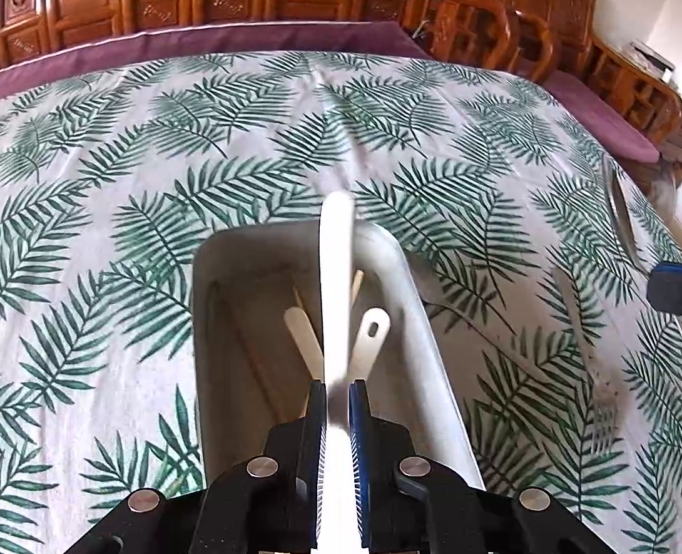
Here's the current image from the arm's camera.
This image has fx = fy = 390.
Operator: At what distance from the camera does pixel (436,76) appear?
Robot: about 56.0 centimeters
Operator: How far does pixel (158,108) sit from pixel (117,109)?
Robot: about 6.1 centimeters
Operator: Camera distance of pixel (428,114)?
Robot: about 45.9 centimeters
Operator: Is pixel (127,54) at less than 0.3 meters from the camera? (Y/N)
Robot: N
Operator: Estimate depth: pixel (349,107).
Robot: about 43.9 centimeters
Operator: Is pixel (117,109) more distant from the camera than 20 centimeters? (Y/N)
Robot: Y
